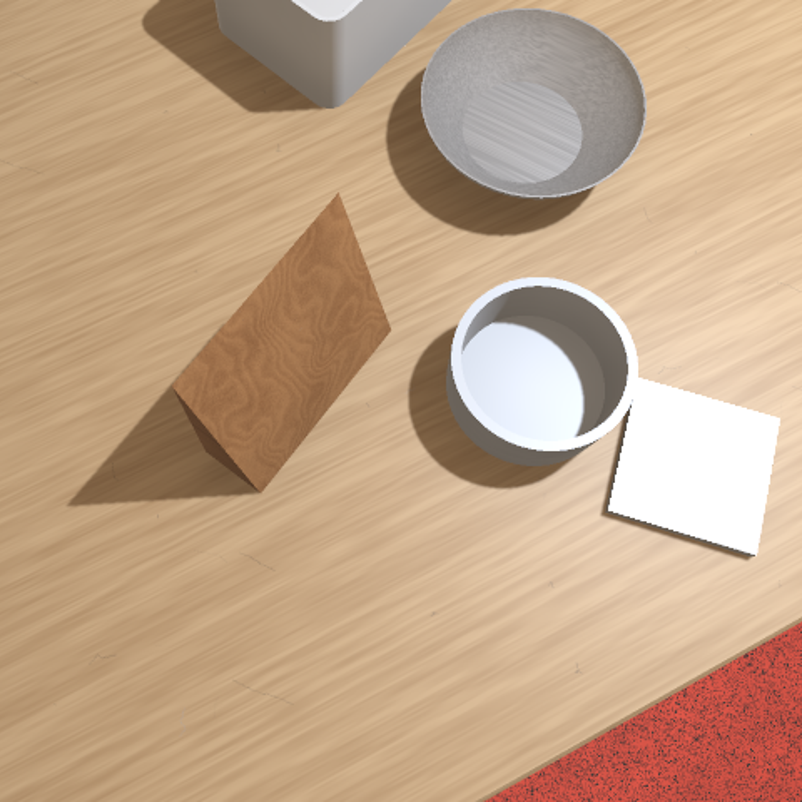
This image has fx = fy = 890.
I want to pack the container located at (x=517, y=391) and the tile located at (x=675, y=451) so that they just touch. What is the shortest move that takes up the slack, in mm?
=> 8
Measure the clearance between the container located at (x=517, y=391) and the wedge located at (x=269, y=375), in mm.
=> 32
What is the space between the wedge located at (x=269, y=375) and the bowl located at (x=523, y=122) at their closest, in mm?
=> 75
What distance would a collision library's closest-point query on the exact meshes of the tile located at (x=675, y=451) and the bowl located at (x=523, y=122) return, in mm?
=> 93
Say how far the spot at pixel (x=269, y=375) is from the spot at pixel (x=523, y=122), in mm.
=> 209
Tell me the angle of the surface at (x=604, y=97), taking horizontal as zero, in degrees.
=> 44
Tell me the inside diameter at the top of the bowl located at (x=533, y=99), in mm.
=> 109
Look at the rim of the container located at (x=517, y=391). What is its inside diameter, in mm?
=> 74
